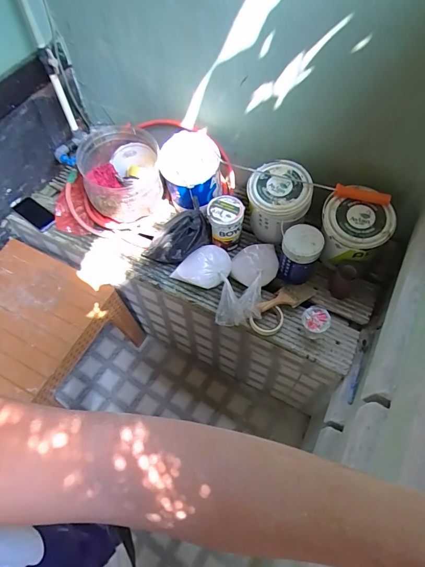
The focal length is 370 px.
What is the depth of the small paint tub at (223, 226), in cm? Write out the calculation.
Opposite edges: (227, 195), (227, 250)
Actual size ≈ 17.2 cm
Size in the image = 250 − 195 = 55 px
Distance from the camera = focal length × actual size / size in the image = 370 × 17.2 / 55 = 115.7 cm
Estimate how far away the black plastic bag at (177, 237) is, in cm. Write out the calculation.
Opposite edges: (145, 257), (206, 217)
Actual size ≈ 22.1 cm
Size in the image = √((206 − 145)² + (257 − 217)²) = 73 px
Distance from the camera = focal length × actual size / size in the image = 370 × 22.1 / 73 = 112.0 cm
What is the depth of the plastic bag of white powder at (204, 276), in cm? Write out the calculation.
Opposite edges: (177, 266), (237, 324)
Actual size ≈ 24.2 cm
Size in the image = √((237 − 177)² + (324 − 266)²) = 83 px
Distance from the camera = focal length × actual size / size in the image = 370 × 24.2 / 83 = 107.9 cm
